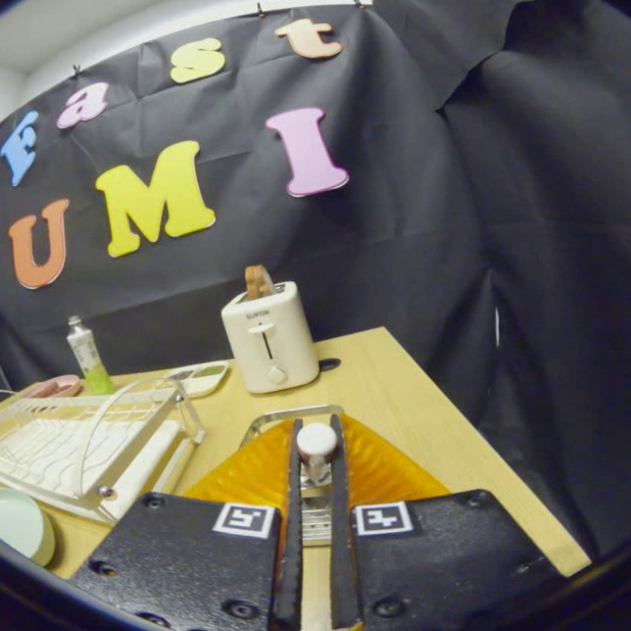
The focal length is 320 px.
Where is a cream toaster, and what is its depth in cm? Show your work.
Location: (270, 337)
Opposite edges: (231, 349), (307, 327)
Size in the image = sqrt((307 - 231)^2 + (349 - 327)^2) = 79 px
Physical size: about 12.0 cm
Depth = focal length * physical size / size in the image = 320 * 12.0 / 79 = 48.6 cm
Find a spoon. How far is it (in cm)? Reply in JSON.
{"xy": [315, 443], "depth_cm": 10.7}
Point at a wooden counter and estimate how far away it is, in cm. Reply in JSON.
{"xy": [408, 406], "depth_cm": 33.2}
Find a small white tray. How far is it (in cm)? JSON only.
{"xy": [200, 377], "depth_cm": 56.2}
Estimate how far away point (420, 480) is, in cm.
8.3
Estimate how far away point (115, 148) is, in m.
0.70
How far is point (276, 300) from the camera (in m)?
0.45
